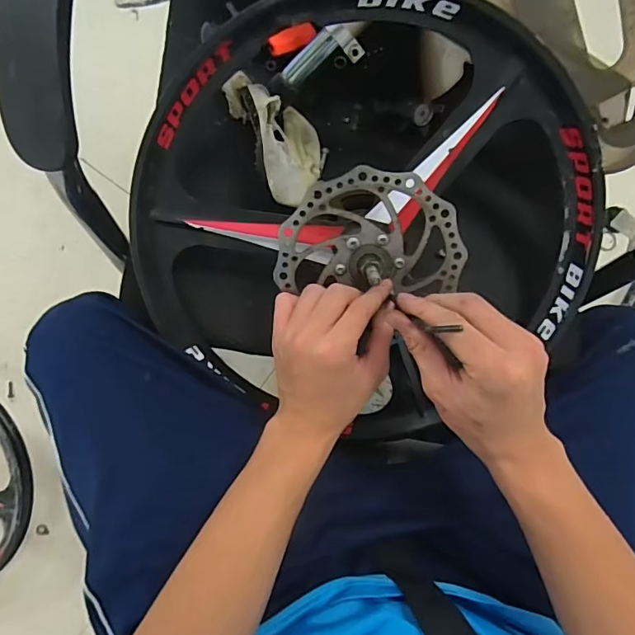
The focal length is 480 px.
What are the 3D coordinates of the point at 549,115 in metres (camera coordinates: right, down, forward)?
(0.190, -0.166, 0.393)

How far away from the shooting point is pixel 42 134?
316 mm

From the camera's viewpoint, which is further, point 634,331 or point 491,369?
point 634,331

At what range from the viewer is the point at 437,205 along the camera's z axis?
37.6 centimetres

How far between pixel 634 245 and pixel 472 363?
0.264m

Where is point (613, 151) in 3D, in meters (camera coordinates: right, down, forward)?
(0.278, -0.156, 0.450)

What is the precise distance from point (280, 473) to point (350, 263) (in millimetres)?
173

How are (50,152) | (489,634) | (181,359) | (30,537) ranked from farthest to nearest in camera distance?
(30,537)
(181,359)
(489,634)
(50,152)

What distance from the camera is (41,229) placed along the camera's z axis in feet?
3.060

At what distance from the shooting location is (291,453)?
0.357 meters

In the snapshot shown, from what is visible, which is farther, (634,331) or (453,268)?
(634,331)

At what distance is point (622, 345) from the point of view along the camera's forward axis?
0.505 meters

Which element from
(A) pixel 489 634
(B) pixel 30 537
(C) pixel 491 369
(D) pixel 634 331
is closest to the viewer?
(C) pixel 491 369

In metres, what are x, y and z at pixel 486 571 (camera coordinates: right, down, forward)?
(0.147, 0.221, 0.419)

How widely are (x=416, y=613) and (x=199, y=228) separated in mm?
356

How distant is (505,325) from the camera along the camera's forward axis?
296 millimetres

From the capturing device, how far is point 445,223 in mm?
381

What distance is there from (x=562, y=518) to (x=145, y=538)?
30.9 centimetres

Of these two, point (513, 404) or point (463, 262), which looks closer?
point (513, 404)

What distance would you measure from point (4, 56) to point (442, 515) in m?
0.482

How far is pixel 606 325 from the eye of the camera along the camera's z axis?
0.510 metres

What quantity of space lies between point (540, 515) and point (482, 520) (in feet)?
0.414

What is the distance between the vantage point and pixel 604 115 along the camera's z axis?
1.450 feet
